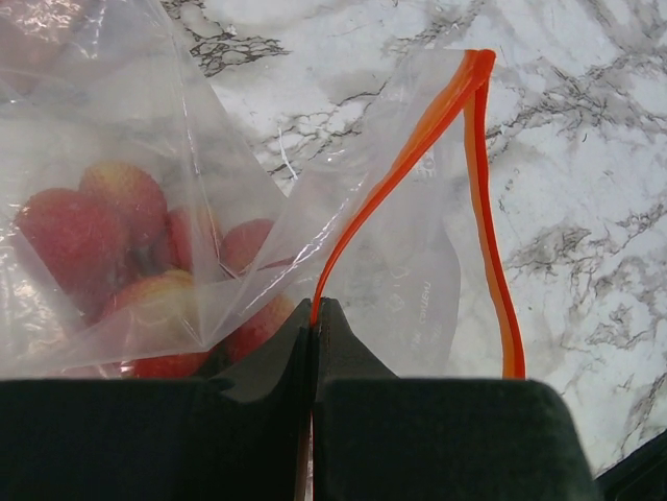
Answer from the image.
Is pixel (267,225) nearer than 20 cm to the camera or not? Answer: Nope
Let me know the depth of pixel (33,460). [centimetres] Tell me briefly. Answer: The camera sees pixel (33,460) at a depth of 2.9 cm.
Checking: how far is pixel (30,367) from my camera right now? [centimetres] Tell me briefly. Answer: In camera coordinates, pixel (30,367) has a depth of 19.7 cm.
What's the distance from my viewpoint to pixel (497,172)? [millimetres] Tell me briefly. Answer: In this image, the depth of pixel (497,172) is roughly 333 mm.
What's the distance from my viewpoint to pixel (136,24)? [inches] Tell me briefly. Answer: The depth of pixel (136,24) is 9.0 in.
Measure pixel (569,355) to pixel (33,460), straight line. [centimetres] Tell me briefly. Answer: Pixel (569,355) and pixel (33,460) sit about 39.7 cm from each other.
